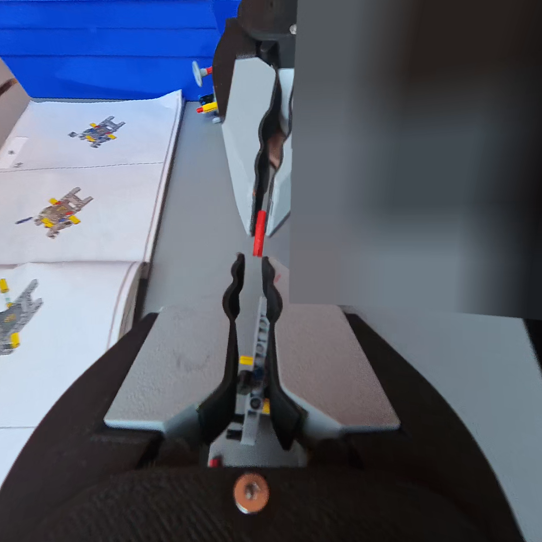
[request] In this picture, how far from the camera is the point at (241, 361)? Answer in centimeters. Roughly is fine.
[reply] 19 centimeters
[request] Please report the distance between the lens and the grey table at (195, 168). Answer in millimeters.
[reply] 305 millimeters
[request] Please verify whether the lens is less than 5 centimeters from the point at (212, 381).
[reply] no
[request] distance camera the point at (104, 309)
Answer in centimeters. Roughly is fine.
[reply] 19 centimeters
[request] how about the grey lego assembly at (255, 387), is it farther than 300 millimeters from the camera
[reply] no
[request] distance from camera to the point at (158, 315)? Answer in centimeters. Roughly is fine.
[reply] 9 centimeters
